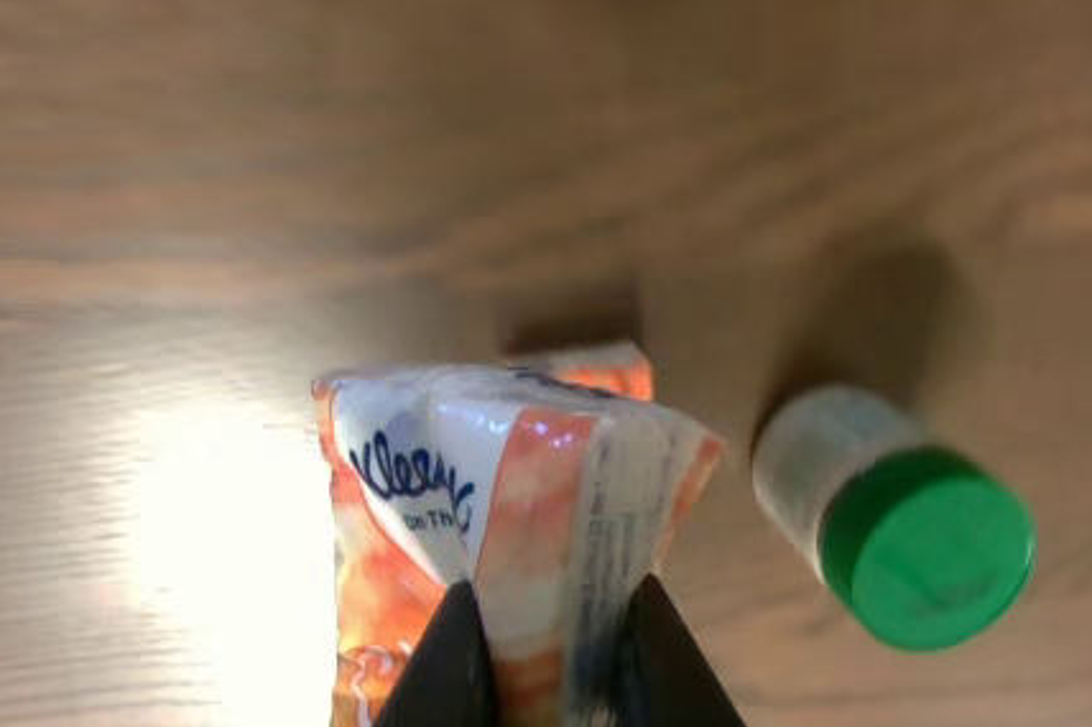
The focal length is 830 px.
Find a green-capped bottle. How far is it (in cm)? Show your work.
Pixel: (909, 529)
Opposite edges: (825, 578), (952, 452)
Span in pixels = √((952 - 825)² + (578 - 452)²) = 179 px
Actual span ≈ 5.8 cm
Distance = focal length × actual span / span in pixels = 830 × 5.8 / 179 = 26.9 cm
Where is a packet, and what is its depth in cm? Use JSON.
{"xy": [516, 478], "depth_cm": 8.1}
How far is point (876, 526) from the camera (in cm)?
26.1
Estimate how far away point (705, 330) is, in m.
0.319
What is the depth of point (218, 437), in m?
0.301
